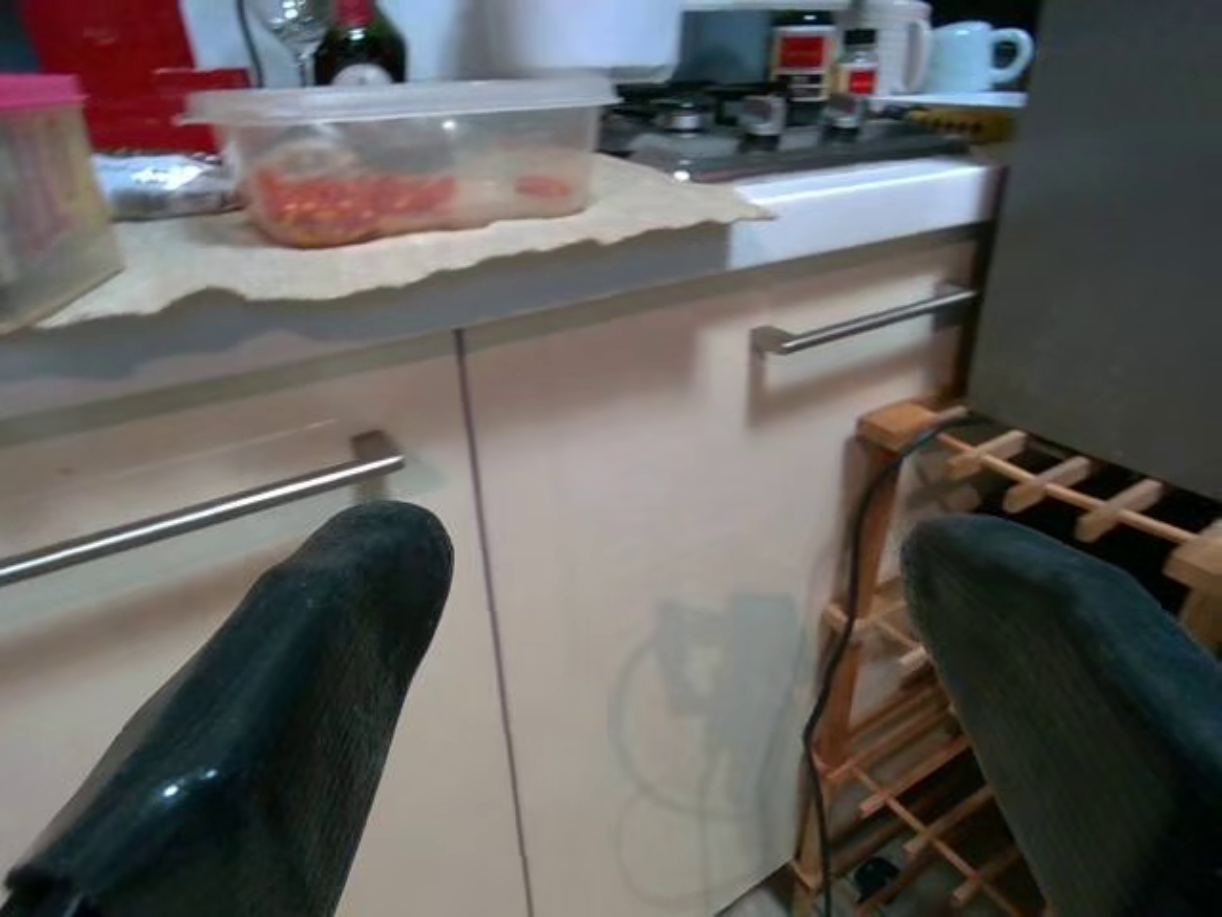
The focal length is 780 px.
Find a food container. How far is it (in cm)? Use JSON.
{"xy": [337, 163], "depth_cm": 31.9}
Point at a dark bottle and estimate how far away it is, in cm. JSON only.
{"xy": [363, 52], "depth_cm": 69.0}
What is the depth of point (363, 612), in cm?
7.7
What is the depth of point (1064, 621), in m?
0.07
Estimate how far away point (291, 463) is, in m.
0.35
